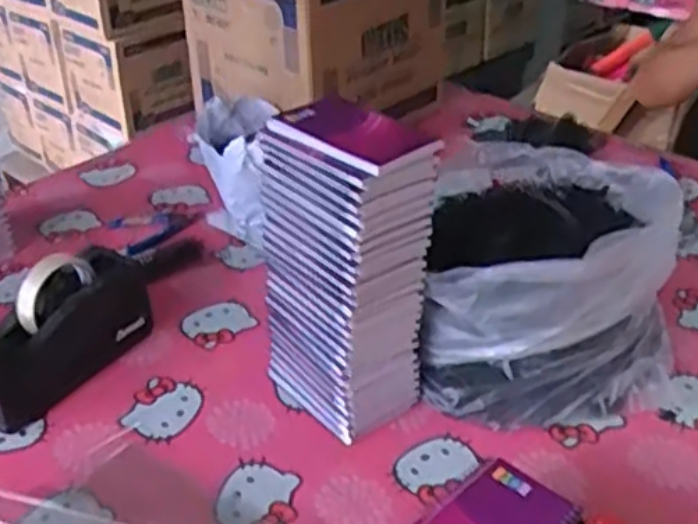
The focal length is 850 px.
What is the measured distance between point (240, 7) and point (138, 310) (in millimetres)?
575

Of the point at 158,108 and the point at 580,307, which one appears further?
the point at 158,108

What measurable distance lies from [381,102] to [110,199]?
463 millimetres

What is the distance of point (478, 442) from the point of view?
31.90 inches

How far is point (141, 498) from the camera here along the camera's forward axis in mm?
750

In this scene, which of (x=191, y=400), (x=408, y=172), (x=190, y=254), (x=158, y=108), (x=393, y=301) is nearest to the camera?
(x=408, y=172)

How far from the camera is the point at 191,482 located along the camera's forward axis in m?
0.764

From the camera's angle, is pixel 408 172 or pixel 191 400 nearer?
pixel 408 172

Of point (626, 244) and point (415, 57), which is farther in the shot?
point (415, 57)

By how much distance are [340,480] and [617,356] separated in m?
0.303

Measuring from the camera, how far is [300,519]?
28.90 inches

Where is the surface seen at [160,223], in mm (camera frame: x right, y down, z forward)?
(-261, -53, 1177)

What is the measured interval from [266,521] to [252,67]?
2.685 feet

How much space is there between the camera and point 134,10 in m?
2.454

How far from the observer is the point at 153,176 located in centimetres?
132.0

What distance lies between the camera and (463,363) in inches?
32.75

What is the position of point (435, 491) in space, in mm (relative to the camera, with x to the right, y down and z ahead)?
(77, 205, 764)

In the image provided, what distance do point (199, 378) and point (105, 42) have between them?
1.910 m

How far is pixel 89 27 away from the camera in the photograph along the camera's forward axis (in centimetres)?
269.8

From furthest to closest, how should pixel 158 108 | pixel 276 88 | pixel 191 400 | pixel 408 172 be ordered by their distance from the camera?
pixel 158 108 → pixel 276 88 → pixel 191 400 → pixel 408 172

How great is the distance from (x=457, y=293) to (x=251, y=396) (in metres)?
0.239

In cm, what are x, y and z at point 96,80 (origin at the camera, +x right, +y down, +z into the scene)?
(-81.0, -58.4, 272.0)

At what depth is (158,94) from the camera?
2598mm
